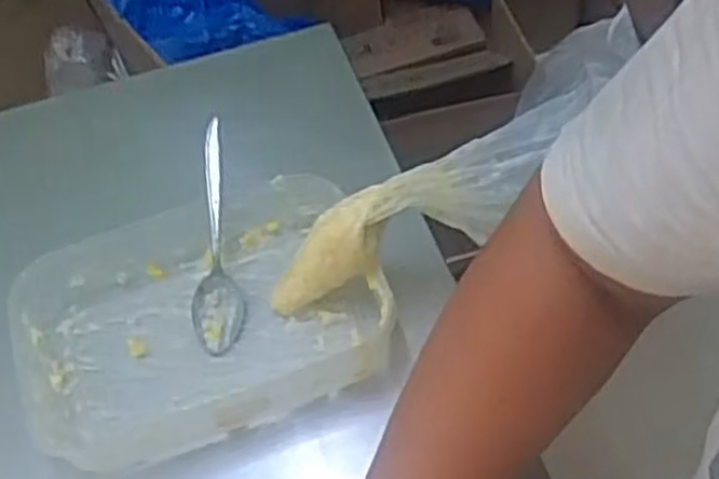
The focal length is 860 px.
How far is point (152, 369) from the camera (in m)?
0.597
